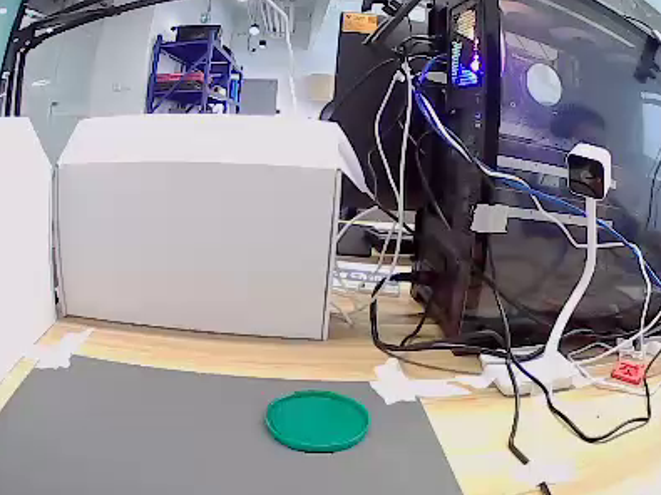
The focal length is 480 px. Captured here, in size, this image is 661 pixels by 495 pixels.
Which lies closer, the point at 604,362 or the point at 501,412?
the point at 501,412

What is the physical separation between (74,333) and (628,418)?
0.627 meters

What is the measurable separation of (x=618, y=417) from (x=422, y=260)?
0.373m

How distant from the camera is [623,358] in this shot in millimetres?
488

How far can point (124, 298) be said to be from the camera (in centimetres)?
50.8

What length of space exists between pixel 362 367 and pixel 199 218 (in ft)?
0.754

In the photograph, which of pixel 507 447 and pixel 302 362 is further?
pixel 302 362

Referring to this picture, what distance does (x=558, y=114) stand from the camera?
0.454 m

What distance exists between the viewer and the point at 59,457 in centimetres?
25.8

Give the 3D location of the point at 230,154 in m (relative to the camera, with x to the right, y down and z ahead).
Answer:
(-0.104, -0.097, 0.481)

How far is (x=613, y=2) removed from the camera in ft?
8.928

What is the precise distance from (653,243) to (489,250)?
0.299 m

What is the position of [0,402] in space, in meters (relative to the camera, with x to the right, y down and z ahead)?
(-0.313, 0.144, 0.294)

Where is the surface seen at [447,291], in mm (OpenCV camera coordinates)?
(140, 53, 557)

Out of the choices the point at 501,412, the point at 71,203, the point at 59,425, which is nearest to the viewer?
the point at 59,425

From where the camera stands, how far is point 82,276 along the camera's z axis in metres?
0.495

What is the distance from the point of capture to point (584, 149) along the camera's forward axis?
411mm

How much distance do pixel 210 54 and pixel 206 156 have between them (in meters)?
4.030

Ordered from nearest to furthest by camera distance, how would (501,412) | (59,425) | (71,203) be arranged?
1. (59,425)
2. (501,412)
3. (71,203)

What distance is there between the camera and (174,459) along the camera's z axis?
0.299 m

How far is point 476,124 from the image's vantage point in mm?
470

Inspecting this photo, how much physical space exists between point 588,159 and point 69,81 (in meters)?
4.443
